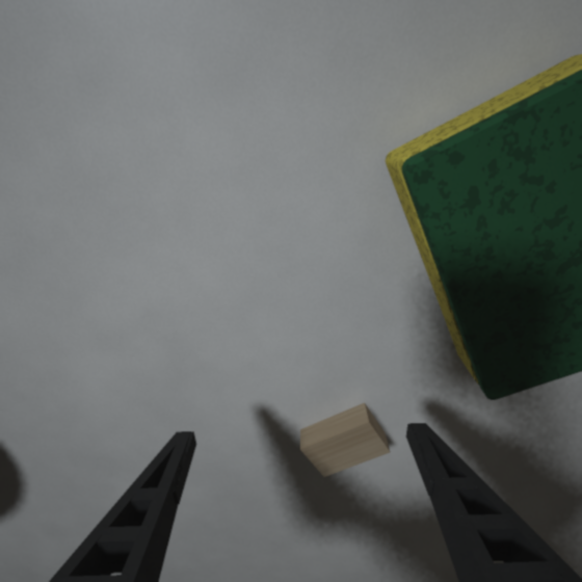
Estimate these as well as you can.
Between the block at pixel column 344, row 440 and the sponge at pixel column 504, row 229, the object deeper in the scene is the block.
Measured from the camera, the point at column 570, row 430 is 0.156 m away.
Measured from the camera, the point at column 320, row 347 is 0.138 m away.
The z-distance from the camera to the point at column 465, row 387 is 0.146 m.
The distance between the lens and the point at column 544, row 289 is 0.097 m.
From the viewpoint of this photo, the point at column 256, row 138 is 0.104 m away.
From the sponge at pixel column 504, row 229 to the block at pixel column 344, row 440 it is 0.102 m.
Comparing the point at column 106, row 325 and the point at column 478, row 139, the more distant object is the point at column 106, row 325.
